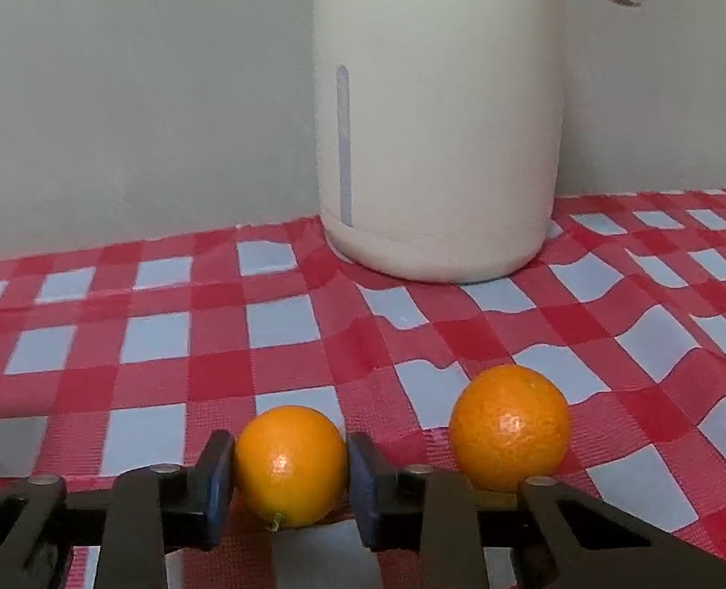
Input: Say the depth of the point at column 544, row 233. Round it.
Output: Roughly 29 centimetres
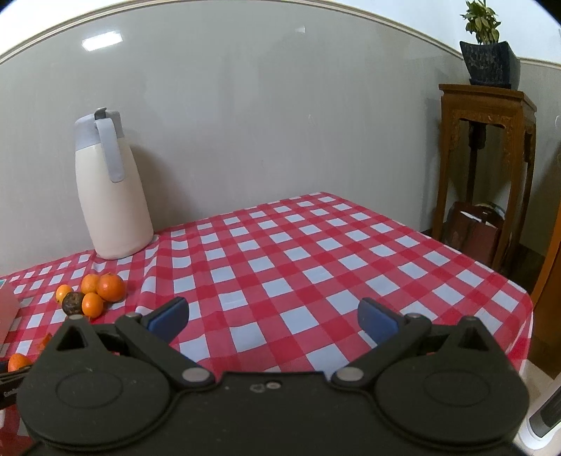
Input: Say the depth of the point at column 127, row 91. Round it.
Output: Roughly 42 centimetres
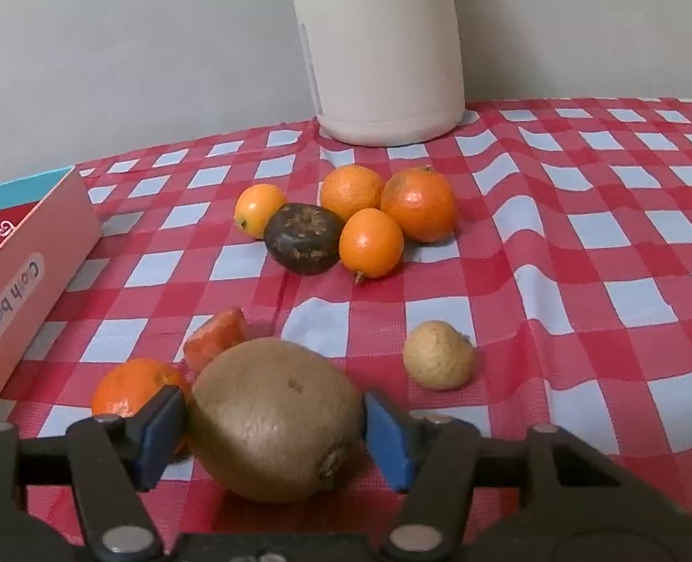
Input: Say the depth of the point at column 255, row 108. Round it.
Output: Roughly 49 centimetres
